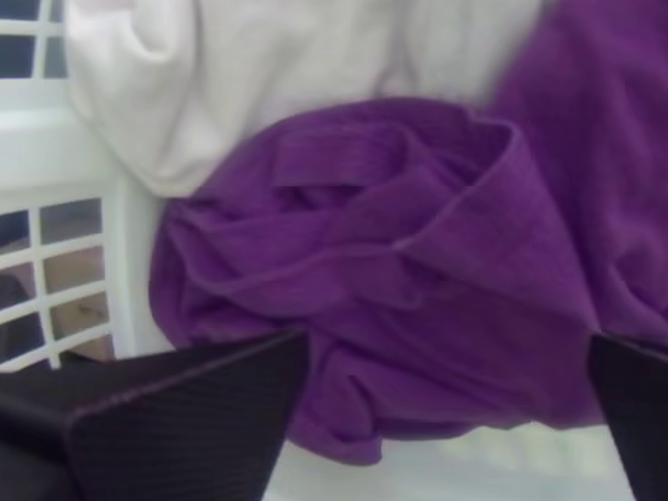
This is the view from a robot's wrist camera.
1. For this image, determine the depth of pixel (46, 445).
4.9 centimeters
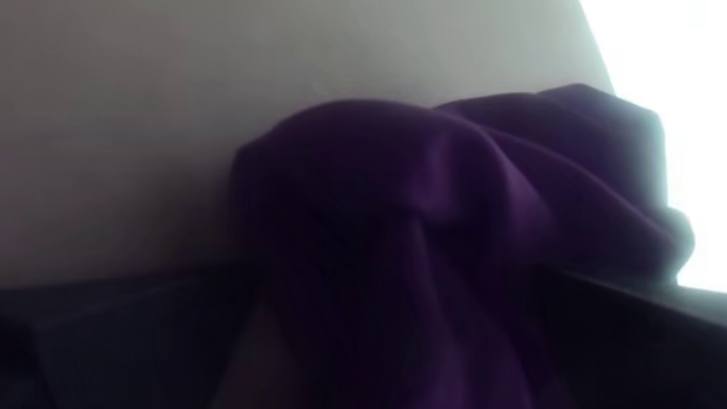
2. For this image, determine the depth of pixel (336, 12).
16.1 centimeters
